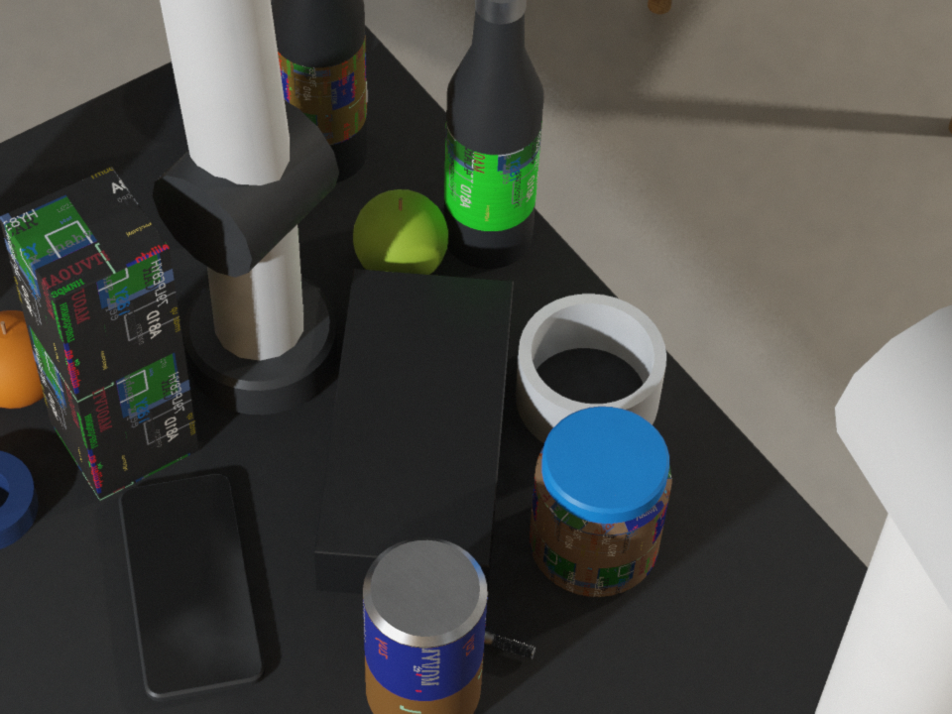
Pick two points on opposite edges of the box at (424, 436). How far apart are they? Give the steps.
Real span ≈ 10.2 cm
Opposite edges: (331, 428), (500, 443)
Span in pixels = sqrt((500 - 331)^2 + (443 - 428)^2) = 170 px
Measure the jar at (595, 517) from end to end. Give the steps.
Real span ≈ 11.6 cm
Opposite edges: (580, 594), (617, 407)
Span in pixels = sqrt((617 - 580)^2 + (594 - 407)^2) = 191 px
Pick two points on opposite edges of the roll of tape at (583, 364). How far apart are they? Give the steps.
Real span ≈ 9.4 cm
Opposite edges: (516, 376), (666, 351)
Span in pixels = sqrt((666 - 516)^2 + (376 - 351)^2) = 152 px
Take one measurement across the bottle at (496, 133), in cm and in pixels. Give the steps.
Real span ≈ 5.8 cm
Opposite edges: (446, 132), (540, 135)
Span in pixels = sqrt((540 - 446)^2 + (135 - 132)^2) = 94 px
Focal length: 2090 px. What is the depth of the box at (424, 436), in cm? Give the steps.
Distance = focal length * real span / span in pixels = 2090 * 10.2 / 170 = 125.4 cm
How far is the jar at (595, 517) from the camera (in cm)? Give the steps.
Distance = focal length * real span / span in pixels = 2090 * 11.6 / 191 = 126.9 cm
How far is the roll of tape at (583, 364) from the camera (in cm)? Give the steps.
Distance = focal length * real span / span in pixels = 2090 * 9.4 / 152 = 129.2 cm
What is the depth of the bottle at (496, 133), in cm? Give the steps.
Distance = focal length * real span / span in pixels = 2090 * 5.8 / 94 = 129.0 cm
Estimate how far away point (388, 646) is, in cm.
110.3
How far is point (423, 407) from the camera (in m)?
1.264
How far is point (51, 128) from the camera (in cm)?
144.4
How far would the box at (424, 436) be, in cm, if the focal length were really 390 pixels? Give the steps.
Distance = focal length * real span / span in pixels = 390 * 10.2 / 170 = 23.4 cm
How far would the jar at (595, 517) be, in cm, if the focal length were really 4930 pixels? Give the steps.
Distance = focal length * real span / span in pixels = 4930 * 11.6 / 191 = 299.4 cm
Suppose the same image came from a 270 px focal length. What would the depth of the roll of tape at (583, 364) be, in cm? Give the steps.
Distance = focal length * real span / span in pixels = 270 * 9.4 / 152 = 16.7 cm
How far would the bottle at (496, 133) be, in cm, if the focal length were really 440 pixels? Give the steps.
Distance = focal length * real span / span in pixels = 440 * 5.8 / 94 = 27.1 cm
